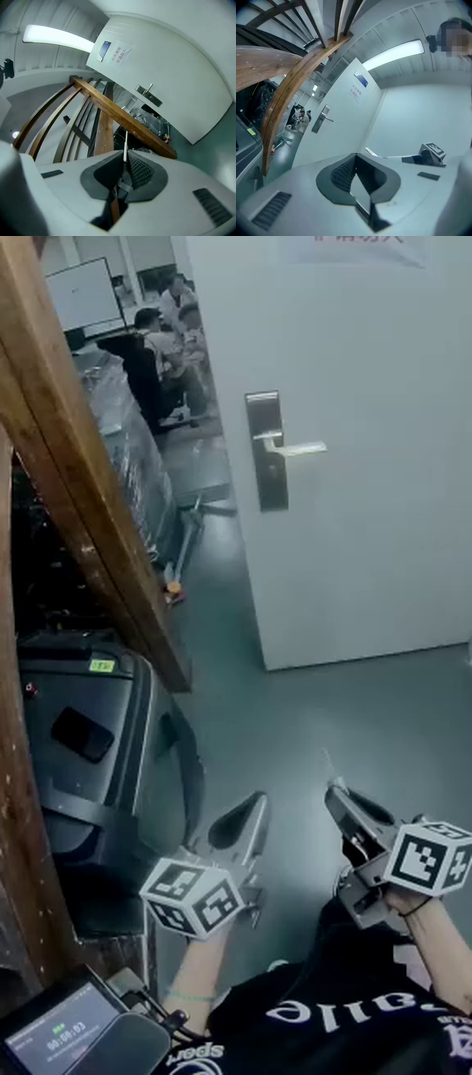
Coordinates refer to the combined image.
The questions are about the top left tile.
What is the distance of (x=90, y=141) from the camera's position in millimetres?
1863

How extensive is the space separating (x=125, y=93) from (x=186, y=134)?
427.7 centimetres

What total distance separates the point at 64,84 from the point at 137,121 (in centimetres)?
172.1

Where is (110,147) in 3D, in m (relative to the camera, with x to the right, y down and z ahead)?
(-0.083, 0.312, 0.702)

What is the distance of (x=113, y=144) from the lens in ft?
2.437

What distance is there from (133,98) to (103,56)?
431.7cm

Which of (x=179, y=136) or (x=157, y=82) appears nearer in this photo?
(x=157, y=82)

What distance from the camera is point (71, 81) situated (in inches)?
43.81

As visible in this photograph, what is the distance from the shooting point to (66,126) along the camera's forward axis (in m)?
1.873

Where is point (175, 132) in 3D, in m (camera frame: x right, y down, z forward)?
(1.253, 0.328, 1.224)

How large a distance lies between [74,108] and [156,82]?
2701 millimetres

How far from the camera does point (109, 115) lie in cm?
102.5

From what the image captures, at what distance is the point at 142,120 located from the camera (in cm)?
140.1

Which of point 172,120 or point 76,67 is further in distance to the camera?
point 76,67

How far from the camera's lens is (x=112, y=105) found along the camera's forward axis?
1.003m

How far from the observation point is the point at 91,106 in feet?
9.779

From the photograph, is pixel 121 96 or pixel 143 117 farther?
pixel 121 96

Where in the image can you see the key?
[126, 143]
